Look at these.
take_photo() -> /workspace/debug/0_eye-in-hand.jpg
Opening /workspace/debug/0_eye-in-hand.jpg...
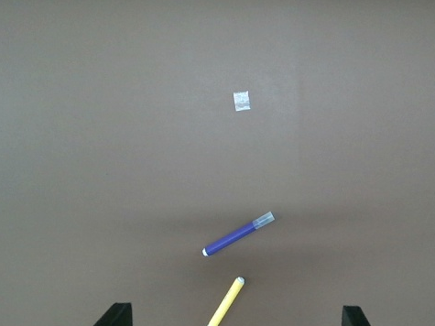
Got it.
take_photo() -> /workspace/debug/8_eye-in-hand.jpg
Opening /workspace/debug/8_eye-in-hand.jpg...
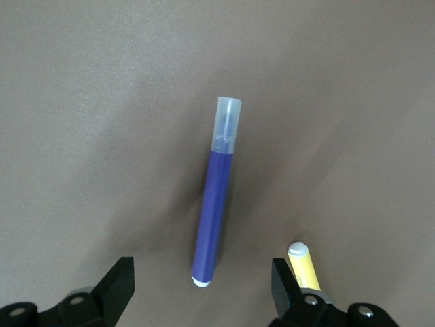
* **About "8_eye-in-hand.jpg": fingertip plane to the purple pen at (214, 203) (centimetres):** 1.9
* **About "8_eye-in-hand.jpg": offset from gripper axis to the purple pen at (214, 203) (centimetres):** right 0.7, then up 3.5
